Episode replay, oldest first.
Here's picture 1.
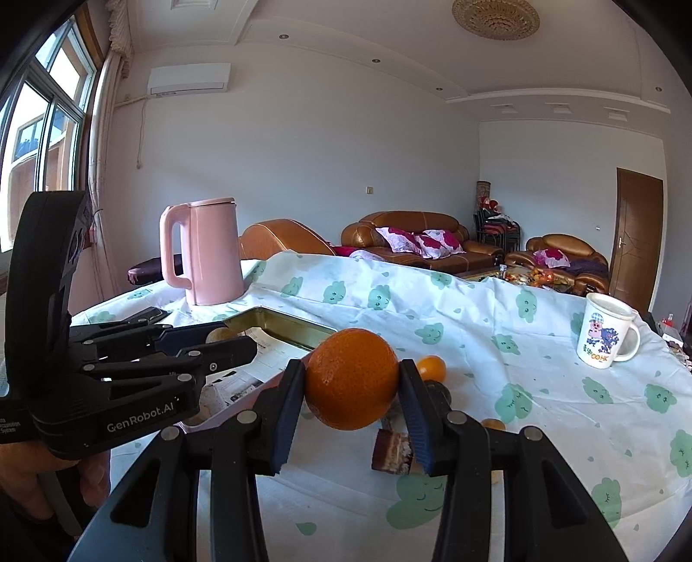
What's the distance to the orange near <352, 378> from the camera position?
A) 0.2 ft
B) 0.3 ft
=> B
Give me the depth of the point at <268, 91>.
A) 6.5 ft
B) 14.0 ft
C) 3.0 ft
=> A
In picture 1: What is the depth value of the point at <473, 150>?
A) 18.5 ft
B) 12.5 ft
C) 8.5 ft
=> B
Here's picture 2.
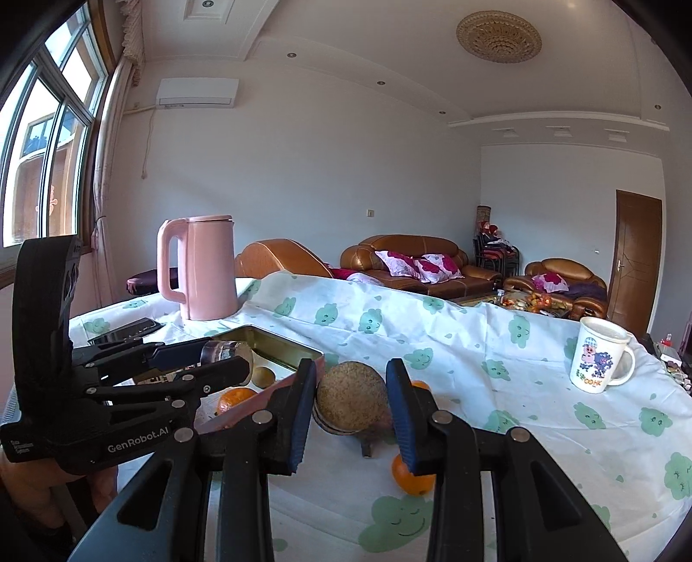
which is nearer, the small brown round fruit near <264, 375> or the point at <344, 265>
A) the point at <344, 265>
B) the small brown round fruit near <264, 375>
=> B
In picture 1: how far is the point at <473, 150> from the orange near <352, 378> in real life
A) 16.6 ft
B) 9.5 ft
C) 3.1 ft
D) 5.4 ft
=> A
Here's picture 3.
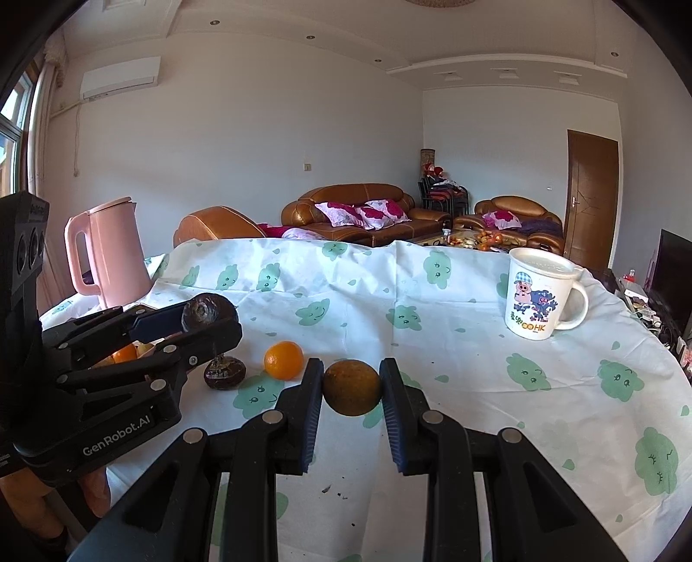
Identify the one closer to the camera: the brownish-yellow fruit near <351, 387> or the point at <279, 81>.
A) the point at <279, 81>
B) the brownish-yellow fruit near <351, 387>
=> B
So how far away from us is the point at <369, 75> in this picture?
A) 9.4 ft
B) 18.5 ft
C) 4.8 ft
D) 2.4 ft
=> A
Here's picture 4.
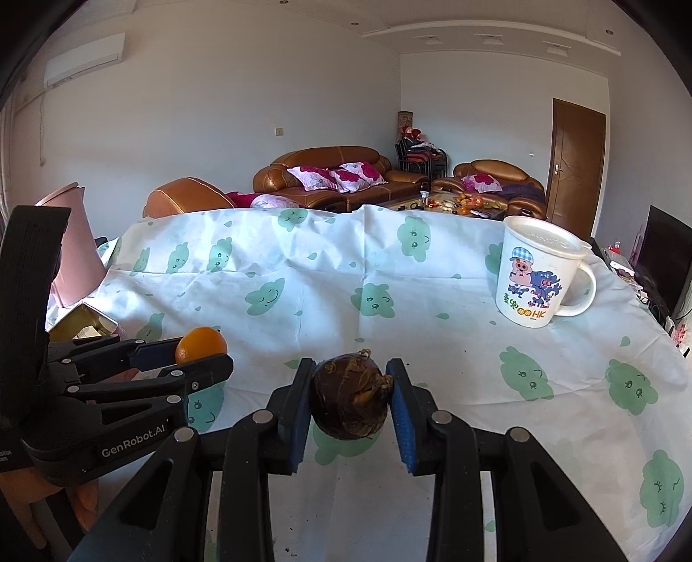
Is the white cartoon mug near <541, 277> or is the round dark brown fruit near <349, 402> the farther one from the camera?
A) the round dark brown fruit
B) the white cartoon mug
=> B
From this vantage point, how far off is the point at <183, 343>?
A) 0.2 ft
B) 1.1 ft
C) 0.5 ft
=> C
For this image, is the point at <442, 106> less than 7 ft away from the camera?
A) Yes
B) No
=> B
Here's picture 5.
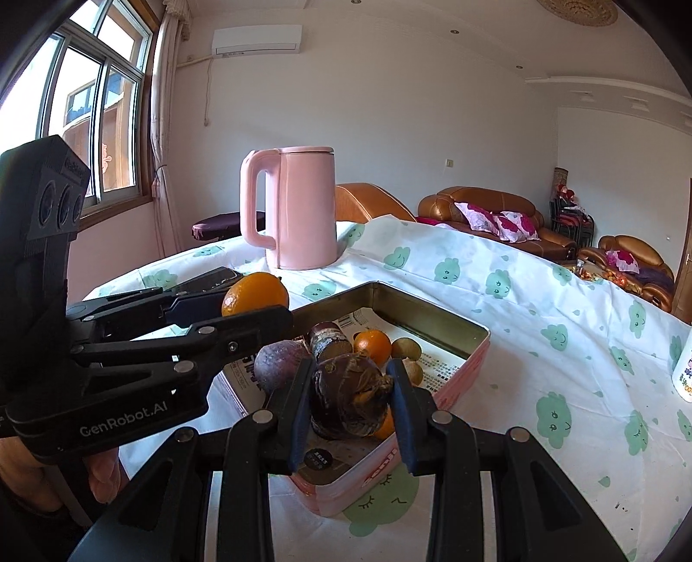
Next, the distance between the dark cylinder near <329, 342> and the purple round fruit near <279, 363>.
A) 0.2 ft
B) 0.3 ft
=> A
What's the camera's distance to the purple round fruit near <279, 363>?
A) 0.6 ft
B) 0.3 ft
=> A
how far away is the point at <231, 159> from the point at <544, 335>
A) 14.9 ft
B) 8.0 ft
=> B
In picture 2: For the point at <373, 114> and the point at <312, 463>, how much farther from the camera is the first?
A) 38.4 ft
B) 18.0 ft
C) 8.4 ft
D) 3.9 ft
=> C
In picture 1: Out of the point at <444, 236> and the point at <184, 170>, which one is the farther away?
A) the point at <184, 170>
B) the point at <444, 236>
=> B
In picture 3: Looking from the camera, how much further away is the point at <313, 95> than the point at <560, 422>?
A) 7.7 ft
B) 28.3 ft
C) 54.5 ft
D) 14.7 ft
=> A
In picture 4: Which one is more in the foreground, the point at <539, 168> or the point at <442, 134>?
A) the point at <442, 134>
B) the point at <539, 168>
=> B
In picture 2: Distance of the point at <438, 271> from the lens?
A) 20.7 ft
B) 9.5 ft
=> B
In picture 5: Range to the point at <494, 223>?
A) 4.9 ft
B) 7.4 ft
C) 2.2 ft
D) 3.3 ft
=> B
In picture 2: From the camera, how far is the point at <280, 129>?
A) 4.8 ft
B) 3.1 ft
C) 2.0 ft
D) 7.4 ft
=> D
